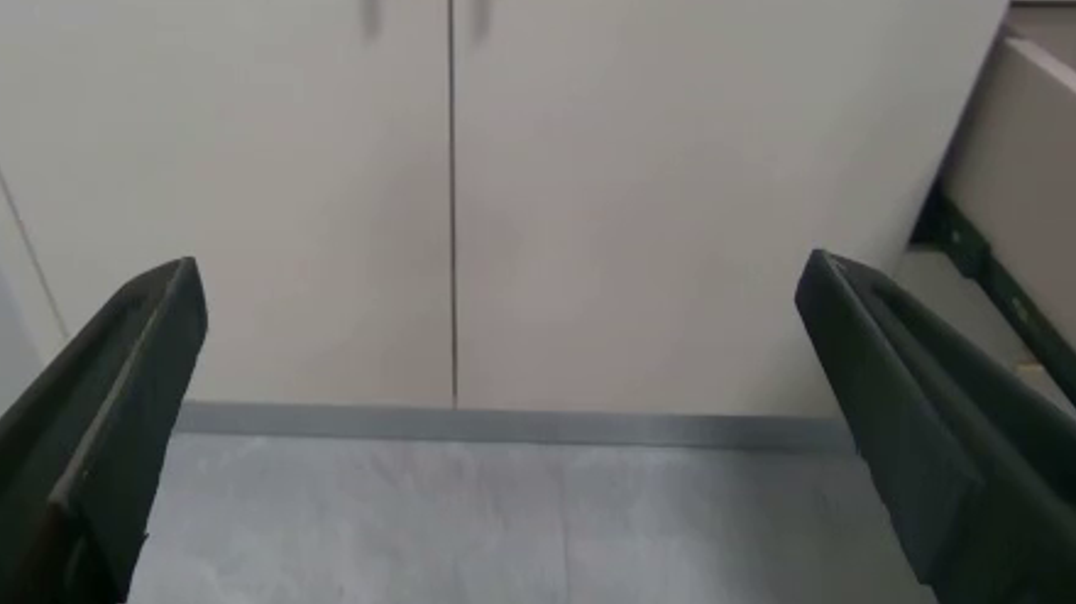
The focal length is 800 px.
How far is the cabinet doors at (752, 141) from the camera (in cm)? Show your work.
Real size ~ 41.8 cm
Edges: (456, 141), (945, 141)
Apparent size = 945 - 456 = 489 px
Distance from the camera = focal length * real size / apparent size = 800 * 41.8 / 489 = 68.4 cm
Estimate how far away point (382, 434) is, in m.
1.030
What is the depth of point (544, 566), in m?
0.890
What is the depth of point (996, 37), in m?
0.629
